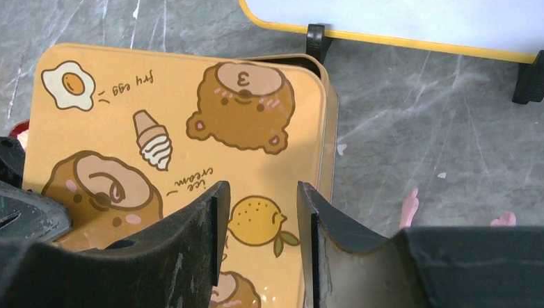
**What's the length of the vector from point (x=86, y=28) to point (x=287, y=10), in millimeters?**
Around 310 millimeters, point to point.

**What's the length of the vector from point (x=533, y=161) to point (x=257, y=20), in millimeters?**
Around 237 millimeters, point to point.

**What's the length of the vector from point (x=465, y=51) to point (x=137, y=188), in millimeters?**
Around 233 millimeters, point to point.

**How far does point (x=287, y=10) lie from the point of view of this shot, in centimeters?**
Somewhere near 24.6 centimeters.

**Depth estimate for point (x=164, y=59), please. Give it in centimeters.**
Looks like 17.9 centimeters.

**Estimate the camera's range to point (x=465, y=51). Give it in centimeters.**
Looks like 20.2 centimeters.

